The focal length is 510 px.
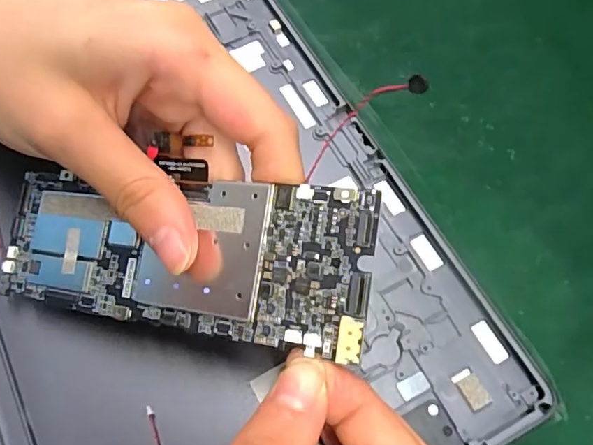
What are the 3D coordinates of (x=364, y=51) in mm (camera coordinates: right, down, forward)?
(34, -87, 265)

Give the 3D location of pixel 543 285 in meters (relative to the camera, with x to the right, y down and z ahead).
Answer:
(0.103, 0.026, 0.225)

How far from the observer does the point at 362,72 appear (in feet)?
0.863

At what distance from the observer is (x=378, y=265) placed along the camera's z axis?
19.3 centimetres

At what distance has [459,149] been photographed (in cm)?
24.8

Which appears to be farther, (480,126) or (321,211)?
(480,126)

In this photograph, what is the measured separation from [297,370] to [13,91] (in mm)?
103

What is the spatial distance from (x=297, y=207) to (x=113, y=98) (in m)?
0.059

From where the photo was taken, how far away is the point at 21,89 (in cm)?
12.9

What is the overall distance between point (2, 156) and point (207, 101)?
0.112 meters

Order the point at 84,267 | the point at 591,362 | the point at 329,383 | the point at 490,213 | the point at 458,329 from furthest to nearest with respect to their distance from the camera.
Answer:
1. the point at 490,213
2. the point at 591,362
3. the point at 458,329
4. the point at 84,267
5. the point at 329,383

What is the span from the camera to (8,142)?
14.3 centimetres

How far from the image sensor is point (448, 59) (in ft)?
0.873

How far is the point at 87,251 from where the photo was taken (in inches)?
6.31

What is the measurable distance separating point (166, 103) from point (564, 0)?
24.7 cm

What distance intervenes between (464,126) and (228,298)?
6.47 inches

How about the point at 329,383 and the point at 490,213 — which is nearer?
the point at 329,383

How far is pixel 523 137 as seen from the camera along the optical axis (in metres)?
0.254

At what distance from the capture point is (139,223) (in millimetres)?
142

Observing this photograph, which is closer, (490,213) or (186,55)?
(186,55)

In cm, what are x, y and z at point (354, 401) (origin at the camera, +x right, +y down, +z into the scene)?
(1.4, 4.5, 13.0)

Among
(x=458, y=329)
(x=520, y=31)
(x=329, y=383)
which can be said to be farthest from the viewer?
(x=520, y=31)
